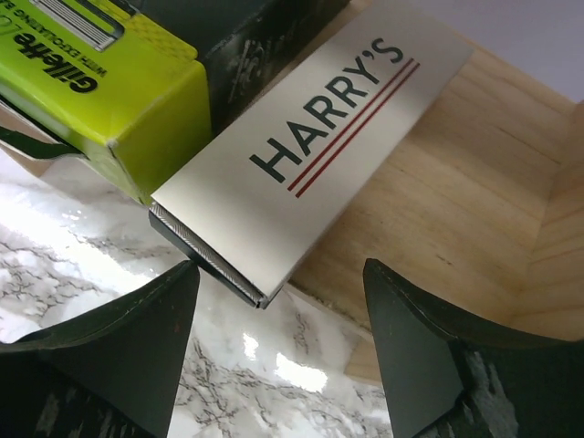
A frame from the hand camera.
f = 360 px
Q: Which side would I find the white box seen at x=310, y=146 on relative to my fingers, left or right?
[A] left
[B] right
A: [B] right
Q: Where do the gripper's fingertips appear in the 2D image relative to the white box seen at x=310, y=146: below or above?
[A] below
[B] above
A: [A] below
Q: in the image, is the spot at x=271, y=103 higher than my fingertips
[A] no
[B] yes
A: [B] yes
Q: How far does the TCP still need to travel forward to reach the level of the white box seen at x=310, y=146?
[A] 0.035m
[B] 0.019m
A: [A] 0.035m
